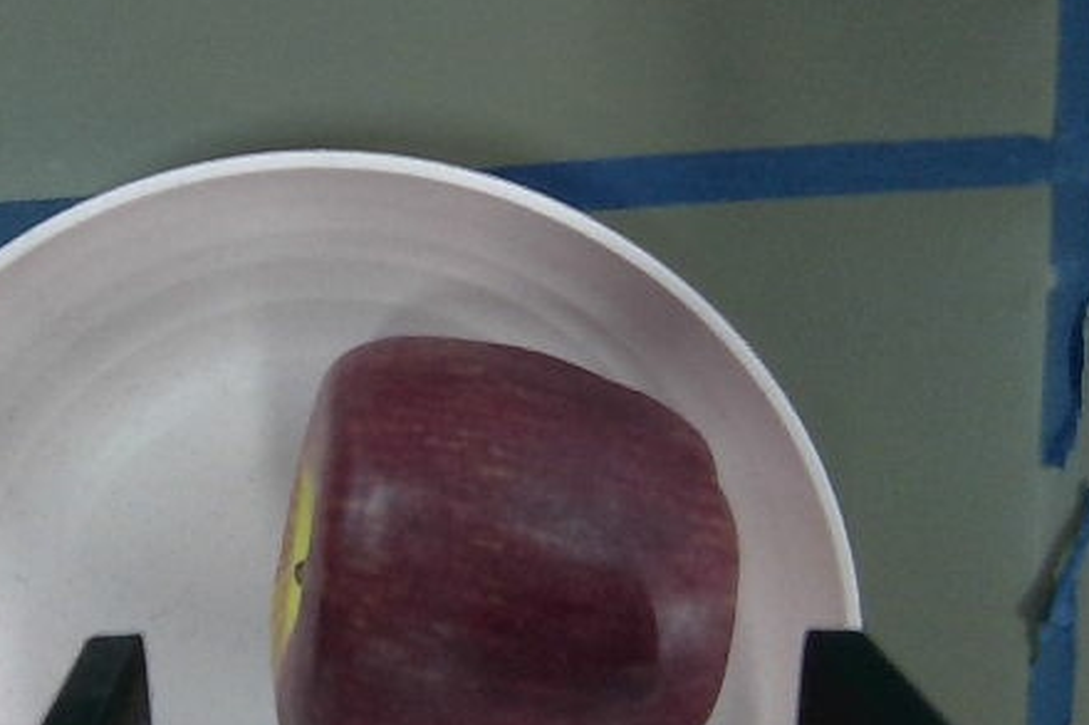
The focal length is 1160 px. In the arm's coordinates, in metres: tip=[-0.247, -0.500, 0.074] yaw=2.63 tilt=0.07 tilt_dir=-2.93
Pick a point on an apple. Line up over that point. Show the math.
Apple: pixel (508, 575)
Where the gripper would land: (472, 672)
Error right in the picture ≈ 0.005 m
Error up in the picture ≈ 0.014 m
Picture right, in the arm's axes = (cos(yaw), sin(yaw)) = (cos(2.63), sin(2.63)) = (-0.872, 0.490)
Picture up, in the arm's axes = (-sin(yaw), cos(yaw)) = (-0.490, -0.872)
Move = error right × picture right + error up × picture up = 0.005 × (-0.872, 0.490) + 0.014 × (-0.490, -0.872) = (-0.011, -0.010) m
Target = tip + move = (-0.247, -0.500) + (-0.011, -0.010) = (-0.258, -0.510) m
Distance to move = √((-0.011)² + (-0.010)²) = 0.015 m
Lined up before moving (within 0.02 m)? 0.015 < 0.02, so yes
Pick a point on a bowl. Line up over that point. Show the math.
Bowl: pixel (58, 471)
Where the gripper would land: (472, 672)
Error right in the picture ≈ -0.074 m
Error up in the picture ≈ 0.013 m
Picture right, in the arm's axes = (cos(yaw), sin(yaw)) = (cos(2.63), sin(2.63)) = (-0.872, 0.490)
Picture up, in the arm's axes = (-sin(yaw), cos(yaw)) = (-0.490, -0.872)
Move = error right × picture right + error up × picture up = -0.074 × (-0.872, 0.490) + 0.013 × (-0.490, -0.872) = (0.058, -0.048) m
Target = tip + move = (-0.247, -0.500) + (0.058, -0.048) = (-0.189, -0.548) m
Distance to move = √(0.058² + (-0.048)²) = 0.075 m
Lined up before moving (within 0.02 m)? 0.075 ≥ 0.02, so no
